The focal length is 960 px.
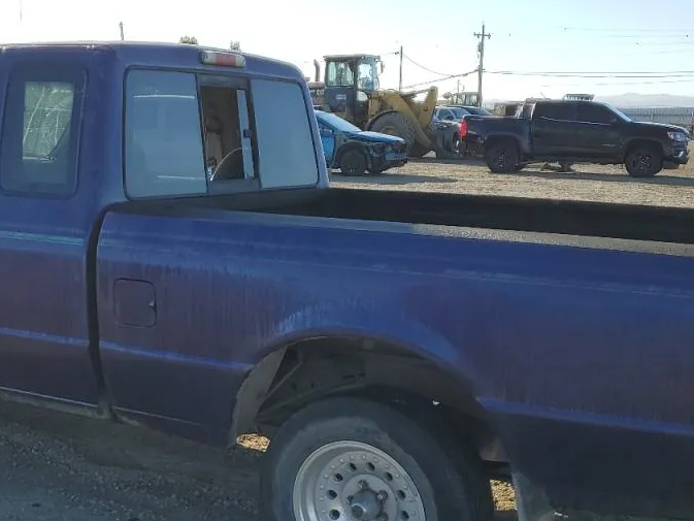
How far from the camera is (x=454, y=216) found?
196 inches

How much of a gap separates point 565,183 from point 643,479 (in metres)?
20.1

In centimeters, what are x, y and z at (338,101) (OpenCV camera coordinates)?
(-33, -513, 3200)

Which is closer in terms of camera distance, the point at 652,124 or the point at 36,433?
the point at 36,433

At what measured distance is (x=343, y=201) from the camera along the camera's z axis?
17.2 feet

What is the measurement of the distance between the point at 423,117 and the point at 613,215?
88.2ft

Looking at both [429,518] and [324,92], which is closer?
[429,518]

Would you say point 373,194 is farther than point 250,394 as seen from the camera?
Yes

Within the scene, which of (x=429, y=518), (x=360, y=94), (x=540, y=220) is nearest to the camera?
(x=429, y=518)

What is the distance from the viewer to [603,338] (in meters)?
2.92

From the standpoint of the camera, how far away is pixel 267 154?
492cm

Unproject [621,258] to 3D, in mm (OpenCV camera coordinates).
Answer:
(787, 0, 2924)

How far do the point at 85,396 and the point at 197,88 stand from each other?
58.8 inches

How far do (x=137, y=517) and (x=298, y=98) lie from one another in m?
2.39

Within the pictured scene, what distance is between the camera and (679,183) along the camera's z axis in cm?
2296

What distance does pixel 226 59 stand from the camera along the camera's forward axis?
4.61m

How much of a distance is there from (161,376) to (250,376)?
386 millimetres

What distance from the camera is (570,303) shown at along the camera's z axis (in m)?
2.94

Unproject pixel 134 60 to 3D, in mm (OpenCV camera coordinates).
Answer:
(-891, -837, 4019)

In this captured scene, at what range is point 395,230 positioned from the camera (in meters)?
3.28

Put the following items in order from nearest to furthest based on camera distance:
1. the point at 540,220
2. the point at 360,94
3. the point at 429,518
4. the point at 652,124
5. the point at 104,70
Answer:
the point at 429,518, the point at 104,70, the point at 540,220, the point at 652,124, the point at 360,94

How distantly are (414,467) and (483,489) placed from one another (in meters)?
0.25

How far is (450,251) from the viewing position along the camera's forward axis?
10.2 ft
